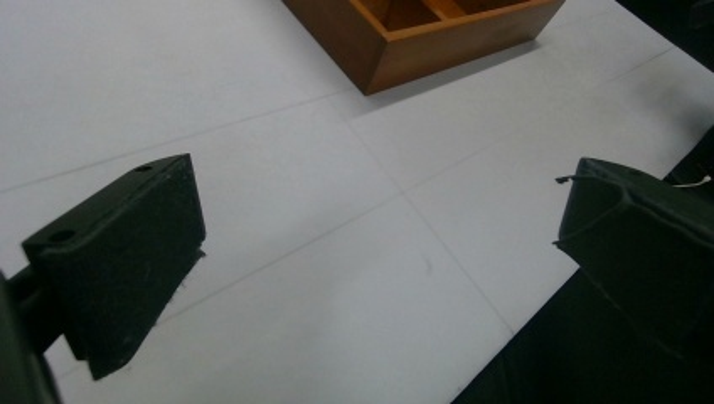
1. Looking at this photo, what's the depth of point (x=625, y=125), in cm?
About 37.3 centimeters
2. Which is nearest the camera out of point (x=100, y=179) and point (x=302, y=91)?
Point (x=100, y=179)
3. Which would the camera see as farther away: point (x=317, y=165) or point (x=485, y=26)?
Point (x=485, y=26)
4. Does point (x=600, y=122) fall at a range of less than 20 centimeters from the camera? Reply YES or NO.
NO
